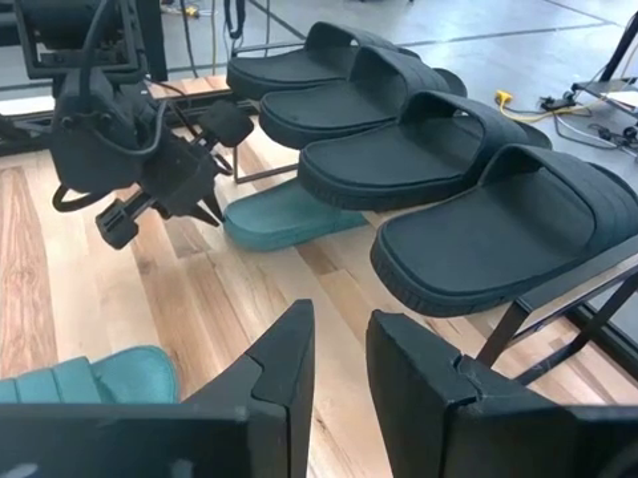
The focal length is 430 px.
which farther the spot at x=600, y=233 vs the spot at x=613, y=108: spot at x=613, y=108
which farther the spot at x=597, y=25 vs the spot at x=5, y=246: spot at x=597, y=25
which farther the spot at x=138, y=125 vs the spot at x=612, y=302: spot at x=612, y=302
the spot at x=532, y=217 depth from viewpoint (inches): 12
